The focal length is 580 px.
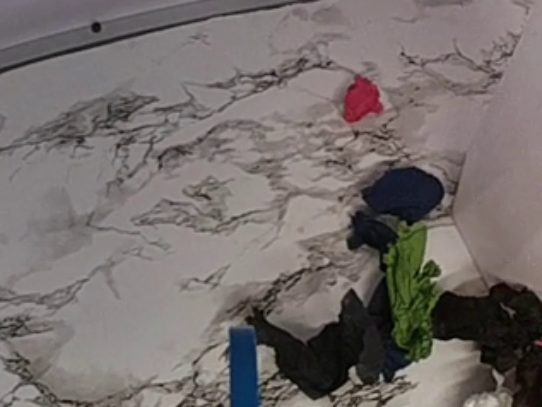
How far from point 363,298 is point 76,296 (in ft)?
0.633

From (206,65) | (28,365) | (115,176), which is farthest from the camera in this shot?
(206,65)

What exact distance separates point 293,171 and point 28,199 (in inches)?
7.60

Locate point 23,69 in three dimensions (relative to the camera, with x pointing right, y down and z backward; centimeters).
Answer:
(-20.2, -11.1, -43.4)

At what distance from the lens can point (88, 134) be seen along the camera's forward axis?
415mm

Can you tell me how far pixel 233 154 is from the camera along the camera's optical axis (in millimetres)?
416

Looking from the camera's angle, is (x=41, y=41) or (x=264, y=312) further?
(x=41, y=41)

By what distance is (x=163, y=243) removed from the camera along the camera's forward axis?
387 millimetres

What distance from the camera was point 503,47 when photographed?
480mm

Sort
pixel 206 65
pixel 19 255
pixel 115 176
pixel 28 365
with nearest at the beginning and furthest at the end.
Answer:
pixel 28 365 < pixel 19 255 < pixel 115 176 < pixel 206 65

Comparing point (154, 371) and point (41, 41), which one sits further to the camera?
point (41, 41)

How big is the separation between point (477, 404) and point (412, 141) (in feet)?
0.655

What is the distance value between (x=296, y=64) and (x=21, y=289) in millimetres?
270

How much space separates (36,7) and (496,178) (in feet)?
1.226

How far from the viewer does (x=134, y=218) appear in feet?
1.286

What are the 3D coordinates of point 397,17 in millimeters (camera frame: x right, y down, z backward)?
(111, -162, -480)

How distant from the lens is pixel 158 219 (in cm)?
39.3

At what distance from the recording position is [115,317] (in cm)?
36.5

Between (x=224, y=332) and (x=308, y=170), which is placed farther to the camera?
(x=308, y=170)

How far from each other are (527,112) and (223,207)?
213mm

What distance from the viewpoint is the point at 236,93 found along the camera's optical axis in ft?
1.435

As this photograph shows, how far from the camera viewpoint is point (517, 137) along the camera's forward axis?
11.49 inches

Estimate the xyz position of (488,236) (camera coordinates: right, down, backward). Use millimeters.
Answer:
(142, 21, -361)
